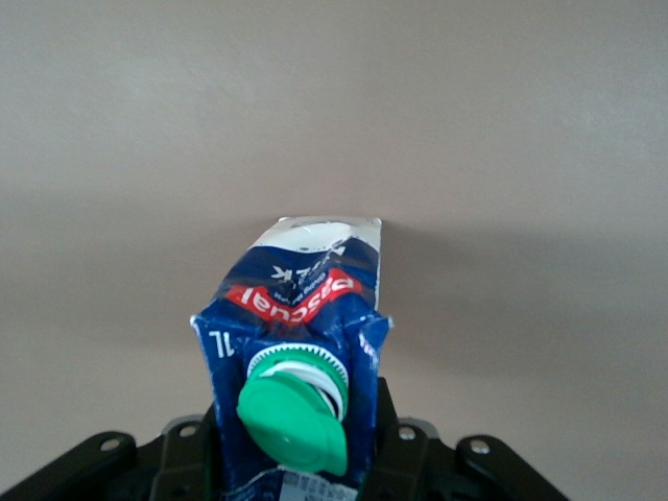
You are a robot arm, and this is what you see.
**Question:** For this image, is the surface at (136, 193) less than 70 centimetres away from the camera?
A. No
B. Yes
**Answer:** B

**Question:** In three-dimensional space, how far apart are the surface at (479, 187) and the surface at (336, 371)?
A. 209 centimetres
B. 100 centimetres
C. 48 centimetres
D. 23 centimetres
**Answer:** D

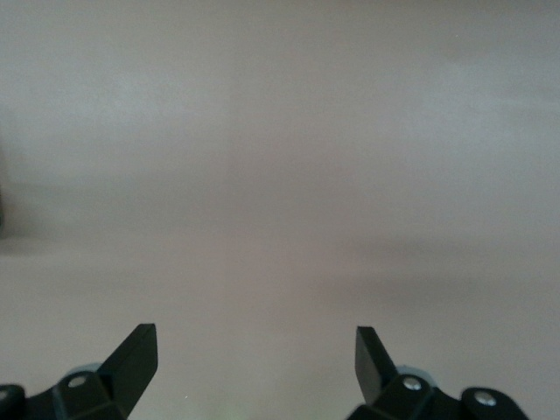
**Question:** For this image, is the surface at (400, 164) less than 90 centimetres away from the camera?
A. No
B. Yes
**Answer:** B

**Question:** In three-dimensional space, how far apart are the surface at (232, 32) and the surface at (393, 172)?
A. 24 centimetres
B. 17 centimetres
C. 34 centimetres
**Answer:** C

